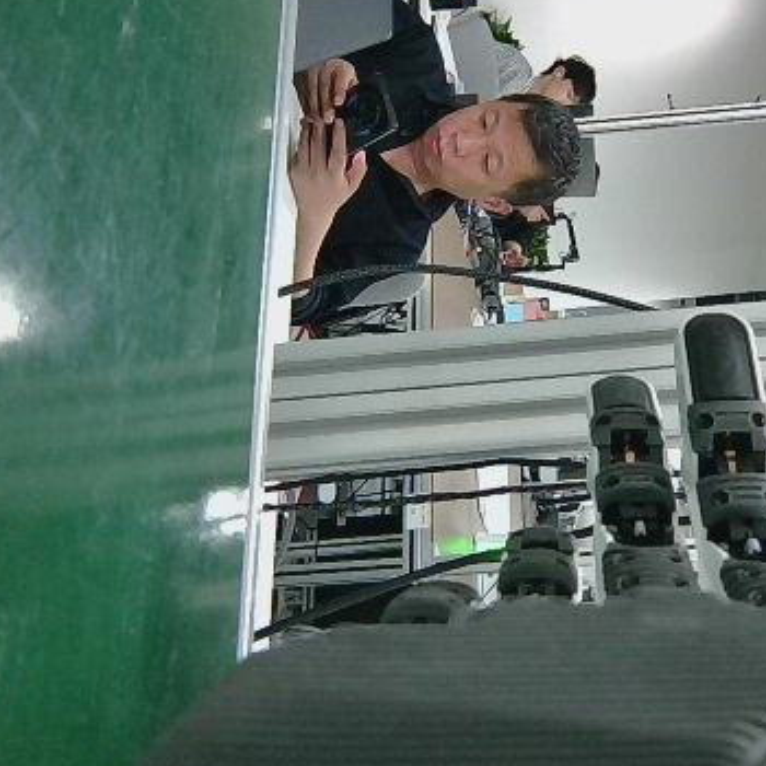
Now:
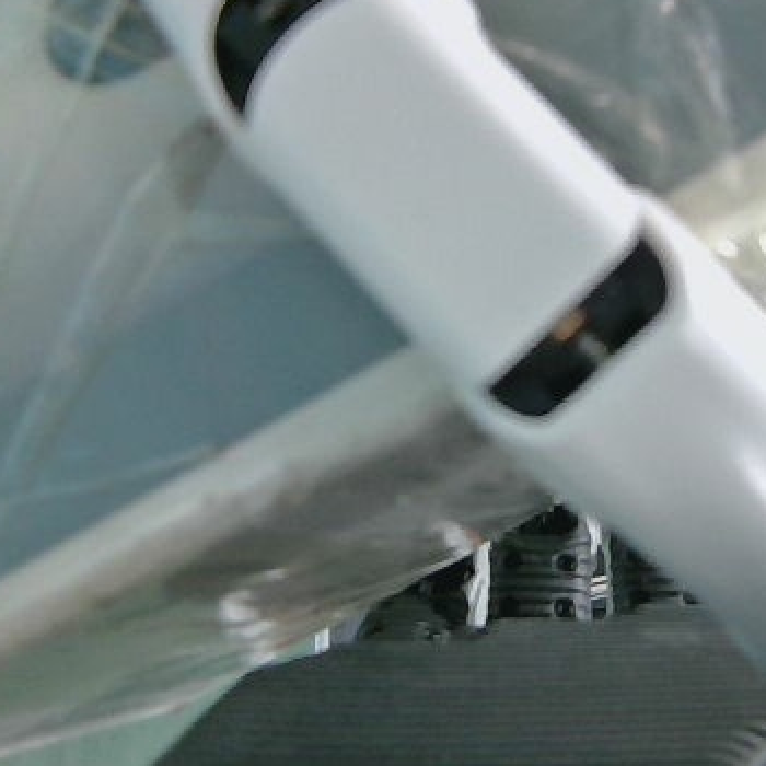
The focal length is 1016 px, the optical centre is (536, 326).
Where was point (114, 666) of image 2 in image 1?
out of view
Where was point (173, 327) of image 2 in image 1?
out of view
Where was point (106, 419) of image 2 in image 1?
out of view
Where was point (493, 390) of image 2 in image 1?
moved
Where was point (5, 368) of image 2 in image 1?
out of view
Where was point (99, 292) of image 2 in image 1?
out of view
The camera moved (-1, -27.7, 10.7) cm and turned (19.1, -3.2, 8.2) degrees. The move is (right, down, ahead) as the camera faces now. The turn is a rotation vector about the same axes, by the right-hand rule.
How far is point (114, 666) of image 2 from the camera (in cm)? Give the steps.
In image 1: out of view, so can't triangulate
Depth by eye ≈ 13.0 cm
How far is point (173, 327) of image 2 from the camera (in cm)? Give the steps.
In image 1: out of view, so can't triangulate
Depth by eye ≈ 10.6 cm
